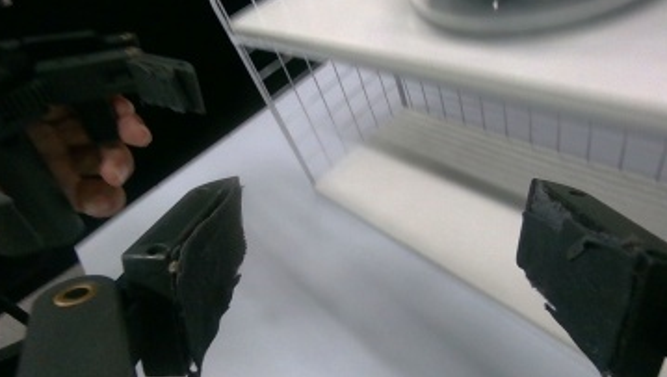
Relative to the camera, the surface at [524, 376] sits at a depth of 258 mm.
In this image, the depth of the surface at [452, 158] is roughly 396 mm.
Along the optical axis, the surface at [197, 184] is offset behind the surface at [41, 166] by 332 mm.
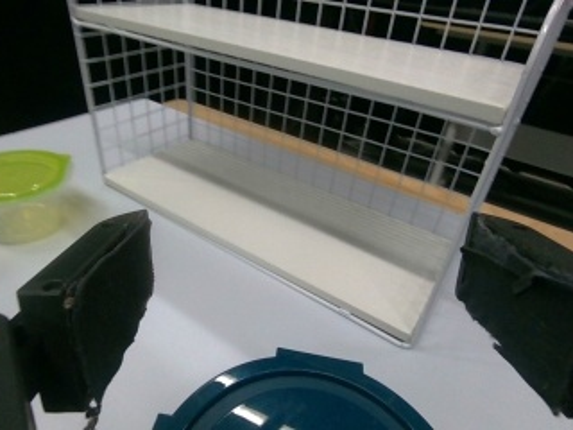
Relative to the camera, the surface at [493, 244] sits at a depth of 84 mm.
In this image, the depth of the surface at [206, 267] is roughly 372 mm.
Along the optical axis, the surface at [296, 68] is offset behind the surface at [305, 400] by 66 mm.
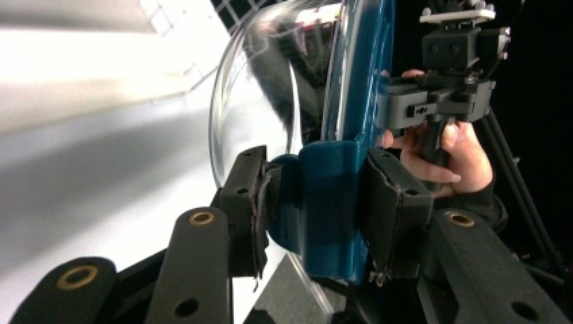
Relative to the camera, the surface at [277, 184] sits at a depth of 101 mm.
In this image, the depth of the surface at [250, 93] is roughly 165 mm.
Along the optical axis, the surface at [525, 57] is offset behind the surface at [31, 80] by 675 mm.
